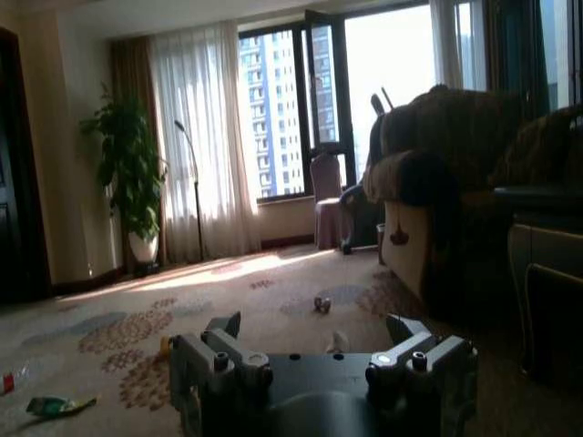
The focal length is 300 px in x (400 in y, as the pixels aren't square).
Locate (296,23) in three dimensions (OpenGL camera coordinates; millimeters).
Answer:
(43, 2070, -4042)

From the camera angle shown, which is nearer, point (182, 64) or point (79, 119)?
point (79, 119)

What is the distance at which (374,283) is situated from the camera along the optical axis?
2102 mm

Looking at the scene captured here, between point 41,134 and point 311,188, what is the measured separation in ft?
10.123

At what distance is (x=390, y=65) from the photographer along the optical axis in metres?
4.011

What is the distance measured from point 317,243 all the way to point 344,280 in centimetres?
135.2

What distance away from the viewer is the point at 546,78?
314.8 centimetres

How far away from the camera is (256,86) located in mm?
4083

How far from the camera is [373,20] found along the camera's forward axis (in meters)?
4.002

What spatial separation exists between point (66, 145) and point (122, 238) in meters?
1.008

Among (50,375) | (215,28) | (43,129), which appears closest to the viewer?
(50,375)

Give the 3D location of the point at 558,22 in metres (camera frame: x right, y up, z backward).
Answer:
(2.566, 1.469, -2.860)

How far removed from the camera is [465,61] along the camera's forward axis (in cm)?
378.7

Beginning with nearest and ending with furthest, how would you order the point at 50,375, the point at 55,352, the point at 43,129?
the point at 50,375 → the point at 55,352 → the point at 43,129

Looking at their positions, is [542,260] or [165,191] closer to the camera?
[542,260]

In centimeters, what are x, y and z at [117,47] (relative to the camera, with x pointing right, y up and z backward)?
(-228.4, 173.1, -384.1)

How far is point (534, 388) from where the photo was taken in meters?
0.955

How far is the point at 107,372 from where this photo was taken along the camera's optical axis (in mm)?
1447

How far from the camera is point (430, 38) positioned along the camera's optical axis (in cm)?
394.5

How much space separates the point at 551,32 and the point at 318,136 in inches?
101.00

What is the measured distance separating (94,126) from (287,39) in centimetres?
250.3

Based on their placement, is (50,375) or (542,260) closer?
(542,260)

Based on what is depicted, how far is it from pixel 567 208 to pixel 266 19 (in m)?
3.927
